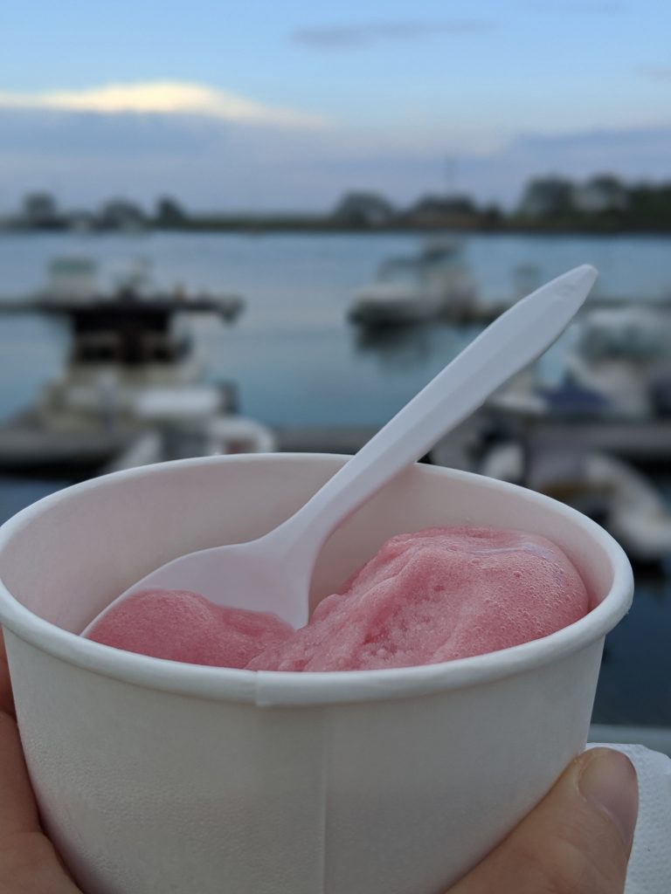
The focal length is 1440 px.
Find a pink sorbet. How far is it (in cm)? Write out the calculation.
Location: (374, 608)
Edge pixels: (91, 637), (582, 581)
Apparent size = √((582 - 91)² + (637 - 581)²) = 494 px
True size ≈ 7.5 cm
Distance from the camera = focal length × true size / apparent size = 1440 × 7.5 / 494 = 21.9 cm
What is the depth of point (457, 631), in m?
0.21
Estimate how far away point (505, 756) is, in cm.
19.0
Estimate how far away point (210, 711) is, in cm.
18.1
